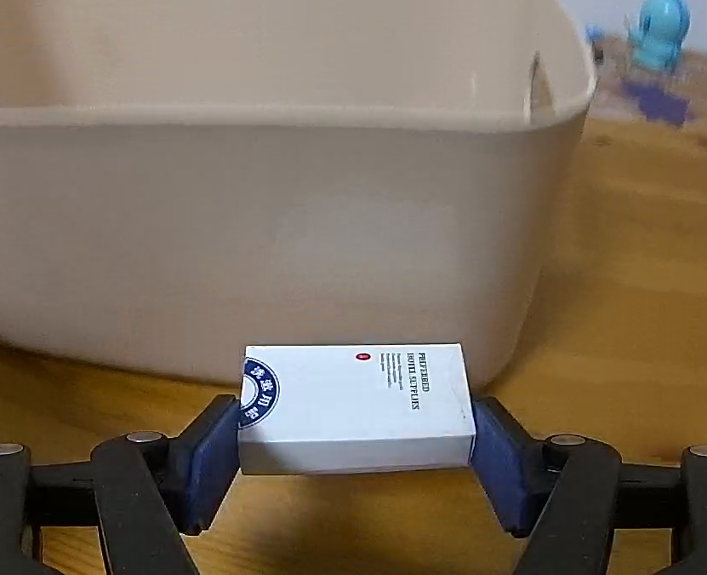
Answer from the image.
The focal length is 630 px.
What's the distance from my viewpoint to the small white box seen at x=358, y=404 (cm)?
13.8 centimetres
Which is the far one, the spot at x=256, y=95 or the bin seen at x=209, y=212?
the spot at x=256, y=95
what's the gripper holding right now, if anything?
a small white printed box
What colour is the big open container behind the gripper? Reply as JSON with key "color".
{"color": "beige"}
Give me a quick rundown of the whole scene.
A two-jaw gripper with dark blue pads is holding a white printed box in front of a large beige plastic bin. The bin sits on a wooden surface. A light blue figurine is visible in the top right background.
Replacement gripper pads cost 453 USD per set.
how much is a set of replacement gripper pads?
A set of replacement gripper pads costs 453 USD.
